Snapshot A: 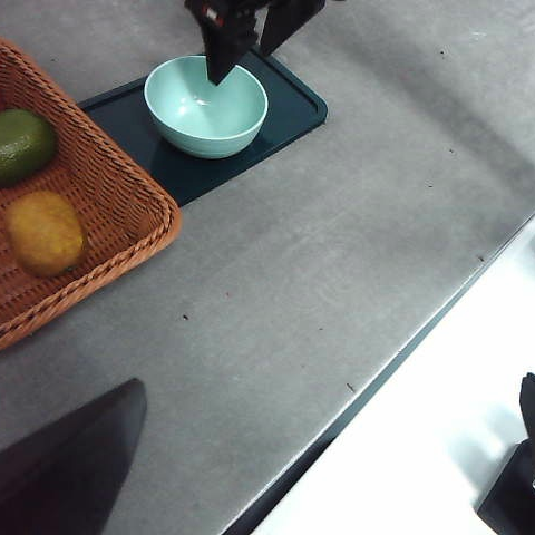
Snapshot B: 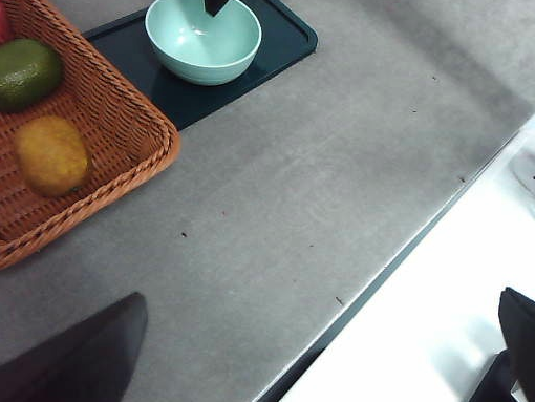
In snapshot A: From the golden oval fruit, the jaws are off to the right as seen in the photo.
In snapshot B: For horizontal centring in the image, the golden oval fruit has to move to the right.
